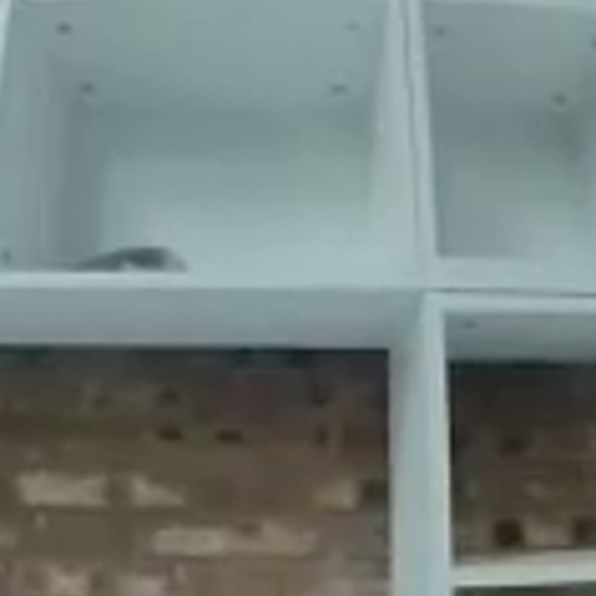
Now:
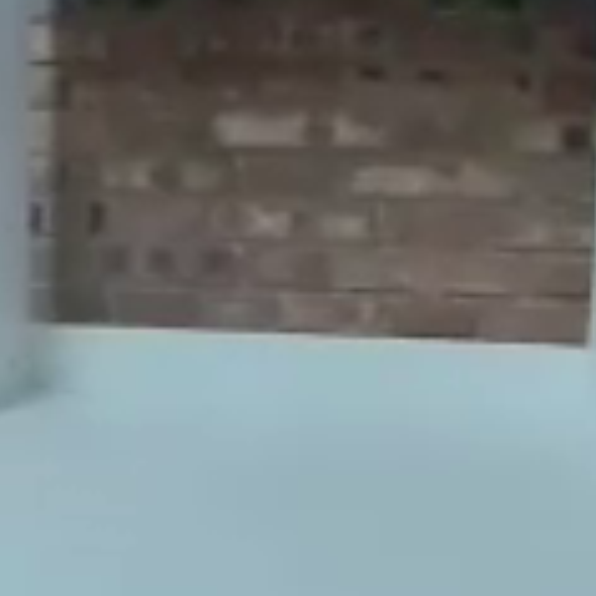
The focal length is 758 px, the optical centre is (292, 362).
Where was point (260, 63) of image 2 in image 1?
[61, 424]
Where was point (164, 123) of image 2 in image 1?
out of view
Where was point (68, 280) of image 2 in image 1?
out of view
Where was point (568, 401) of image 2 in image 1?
out of view
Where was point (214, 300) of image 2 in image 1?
out of view
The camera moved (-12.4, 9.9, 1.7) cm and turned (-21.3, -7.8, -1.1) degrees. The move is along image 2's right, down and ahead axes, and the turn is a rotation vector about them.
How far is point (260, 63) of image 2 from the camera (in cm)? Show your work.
Match in image 1: (61, 424)
Lens distortion: too large to triangulate
Depth by eye ≈ 94.0 cm
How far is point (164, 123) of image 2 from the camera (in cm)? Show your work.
Match in image 1: out of view, so can't triangulate
Depth by eye ≈ 96.7 cm
